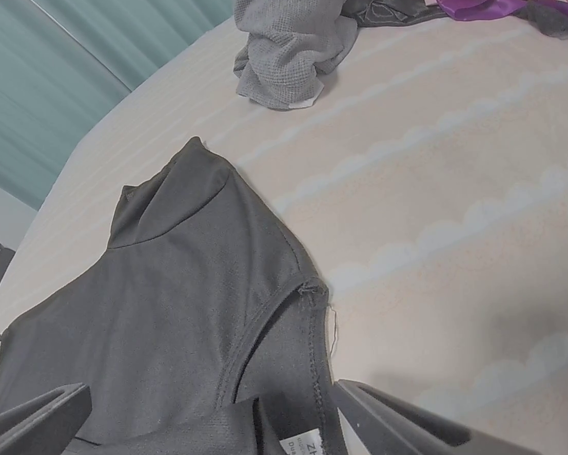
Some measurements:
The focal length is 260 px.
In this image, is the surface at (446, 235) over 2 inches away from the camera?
yes
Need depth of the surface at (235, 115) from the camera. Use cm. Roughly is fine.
32 centimetres
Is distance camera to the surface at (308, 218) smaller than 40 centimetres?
yes
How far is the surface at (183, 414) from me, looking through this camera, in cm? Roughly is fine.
13 centimetres
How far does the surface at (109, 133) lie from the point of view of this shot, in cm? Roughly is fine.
73 centimetres
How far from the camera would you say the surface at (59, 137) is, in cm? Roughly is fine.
138 centimetres
